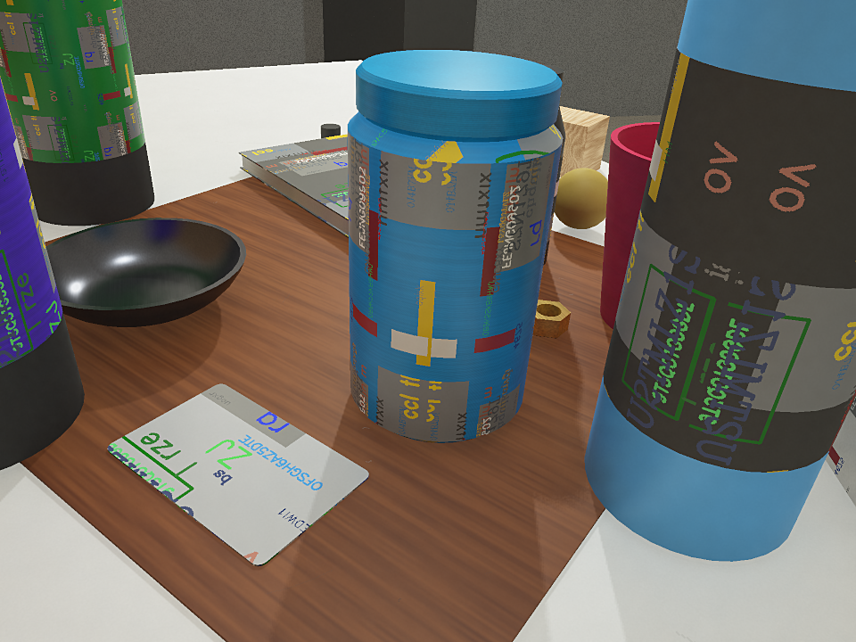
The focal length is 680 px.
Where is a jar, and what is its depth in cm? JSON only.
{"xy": [448, 236], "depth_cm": 21.5}
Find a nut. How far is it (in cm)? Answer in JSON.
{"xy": [551, 319], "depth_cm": 33.3}
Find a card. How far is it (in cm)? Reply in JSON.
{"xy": [239, 471], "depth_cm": 24.8}
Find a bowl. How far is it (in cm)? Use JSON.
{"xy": [144, 270], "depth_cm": 36.8}
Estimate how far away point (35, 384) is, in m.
0.24
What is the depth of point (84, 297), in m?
0.34
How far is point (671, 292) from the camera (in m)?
0.19
